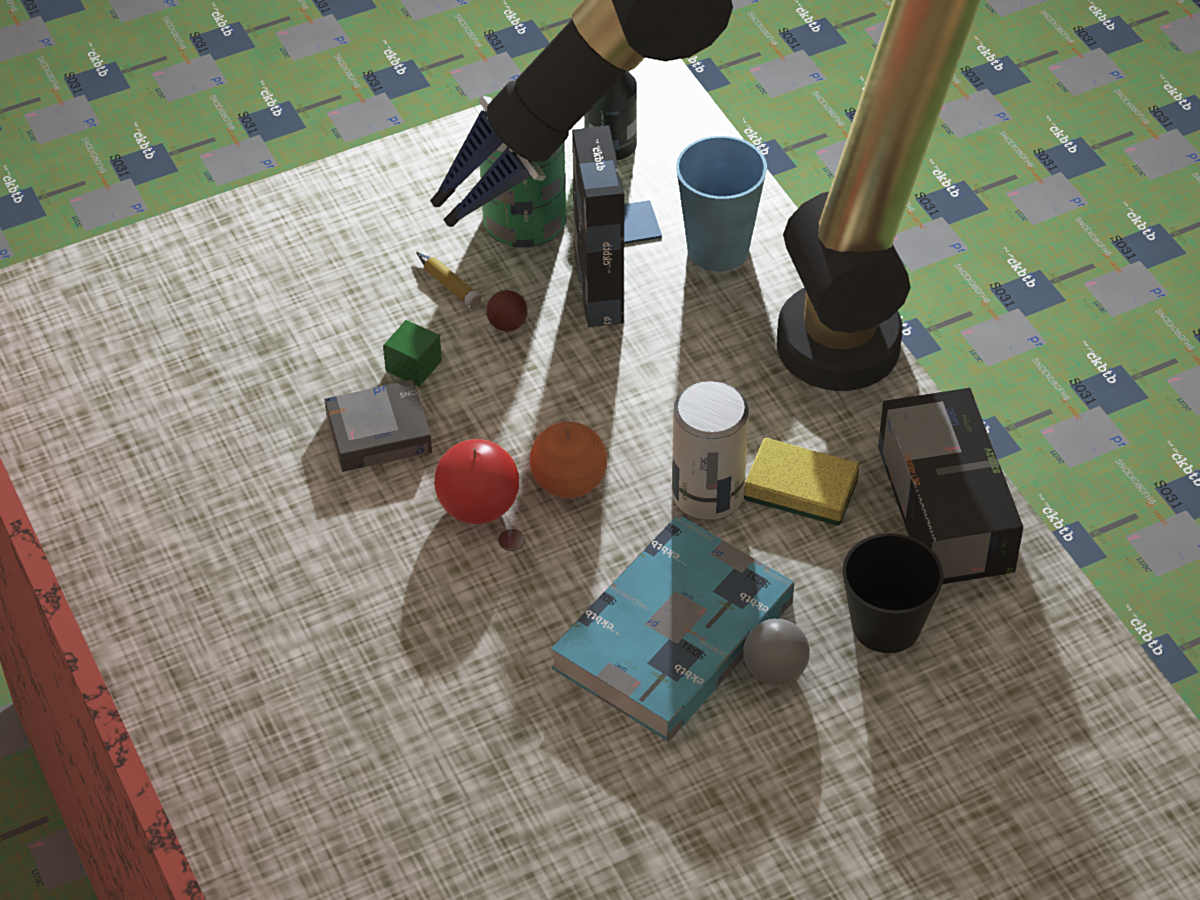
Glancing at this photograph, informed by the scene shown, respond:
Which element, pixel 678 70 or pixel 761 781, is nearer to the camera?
pixel 761 781

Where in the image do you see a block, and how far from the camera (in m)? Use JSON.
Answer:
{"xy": [412, 352], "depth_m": 2.459}

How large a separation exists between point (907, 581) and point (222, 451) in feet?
2.108

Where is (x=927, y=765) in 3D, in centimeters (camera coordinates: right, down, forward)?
(27.4, 26.4, 220.6)

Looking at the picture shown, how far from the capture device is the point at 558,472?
2.350 metres

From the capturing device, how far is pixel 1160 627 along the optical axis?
3.150 metres

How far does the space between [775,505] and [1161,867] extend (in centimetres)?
48.0

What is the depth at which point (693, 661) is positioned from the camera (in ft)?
7.348

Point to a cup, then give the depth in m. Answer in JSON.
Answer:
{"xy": [890, 590], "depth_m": 2.308}

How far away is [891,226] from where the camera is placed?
2.356m

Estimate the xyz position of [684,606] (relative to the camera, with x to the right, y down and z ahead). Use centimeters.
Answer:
(7.3, 13.5, 227.7)

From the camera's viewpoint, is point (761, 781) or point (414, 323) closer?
point (761, 781)

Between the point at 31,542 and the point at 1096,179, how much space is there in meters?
1.913

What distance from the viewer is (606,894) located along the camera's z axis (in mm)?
2128

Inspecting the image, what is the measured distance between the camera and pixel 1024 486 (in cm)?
329.2

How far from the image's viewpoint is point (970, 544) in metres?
2.290

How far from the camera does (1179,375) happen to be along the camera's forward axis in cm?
340.9

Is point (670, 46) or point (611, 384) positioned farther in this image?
point (611, 384)

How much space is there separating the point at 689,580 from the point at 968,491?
0.846 feet
